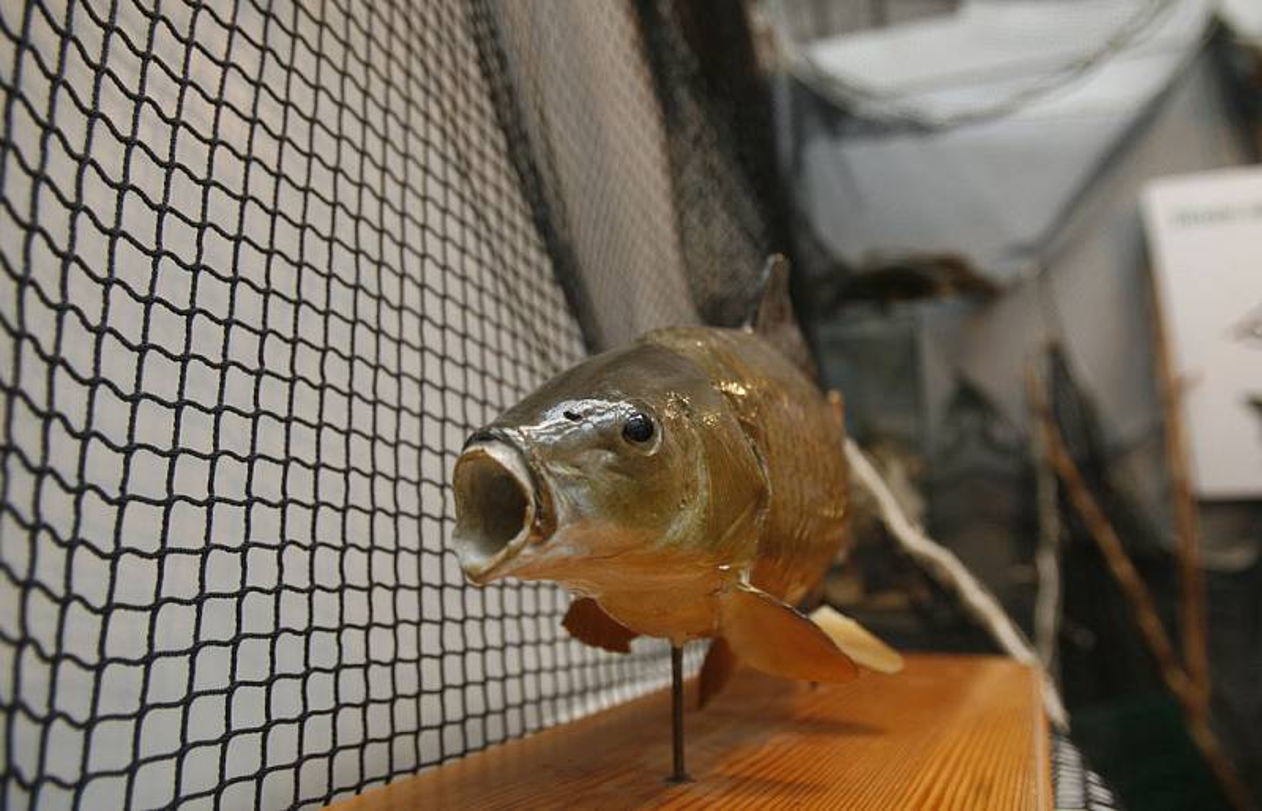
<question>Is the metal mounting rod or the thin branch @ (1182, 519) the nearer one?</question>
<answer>the metal mounting rod</answer>
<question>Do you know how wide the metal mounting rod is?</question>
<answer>0.5cm</answer>
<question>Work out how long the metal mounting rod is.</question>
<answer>6.0cm</answer>
